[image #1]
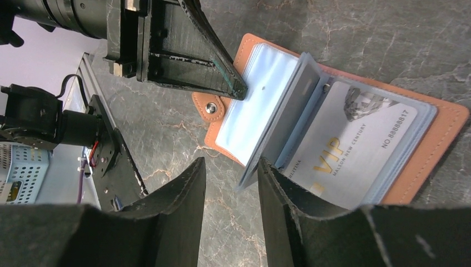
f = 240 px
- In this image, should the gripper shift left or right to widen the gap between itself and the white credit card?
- Left.
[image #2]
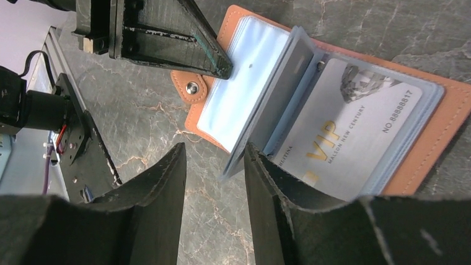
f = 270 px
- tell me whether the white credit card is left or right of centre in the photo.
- Right.
